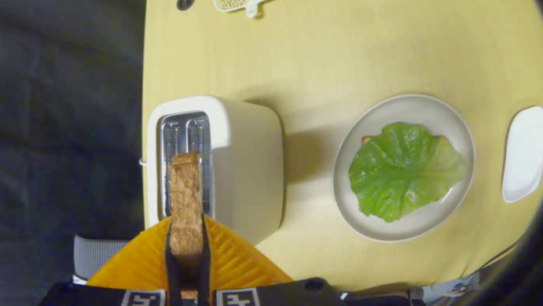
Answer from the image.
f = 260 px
With the white toaster located at (x=231, y=158) set to zero depth, the pale wooden worktop located at (x=349, y=56) sits at 9.5 cm.
The camera sees the leafy greens located at (x=403, y=170) at a depth of 31.2 cm.
The depth of the spot at (x=318, y=174) is 38.6 cm.
Between the spot at (x=113, y=282) and the spot at (x=97, y=216), the one more in the foreground is the spot at (x=113, y=282).
Of the two, the spot at (x=220, y=256) and the spot at (x=164, y=92), the farther is the spot at (x=164, y=92).
In the real scene, the pale wooden worktop located at (x=349, y=56) and the white toaster located at (x=231, y=158) are separated by 25.0 cm, point to point.
